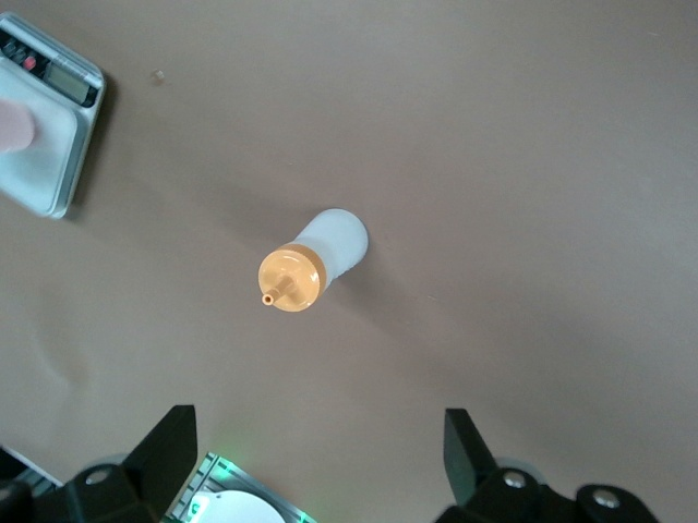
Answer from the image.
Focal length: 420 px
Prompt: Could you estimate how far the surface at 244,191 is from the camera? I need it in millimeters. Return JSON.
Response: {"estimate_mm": 498}

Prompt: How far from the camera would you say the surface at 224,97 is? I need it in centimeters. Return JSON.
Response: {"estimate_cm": 47.2}

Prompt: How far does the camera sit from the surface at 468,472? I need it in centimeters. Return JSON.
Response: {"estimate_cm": 11.7}

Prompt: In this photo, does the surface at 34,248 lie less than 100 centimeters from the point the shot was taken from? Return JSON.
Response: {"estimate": true}

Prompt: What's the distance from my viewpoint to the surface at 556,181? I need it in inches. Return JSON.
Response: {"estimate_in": 16.5}

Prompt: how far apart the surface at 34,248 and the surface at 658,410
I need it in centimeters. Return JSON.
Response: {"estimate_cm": 82.0}

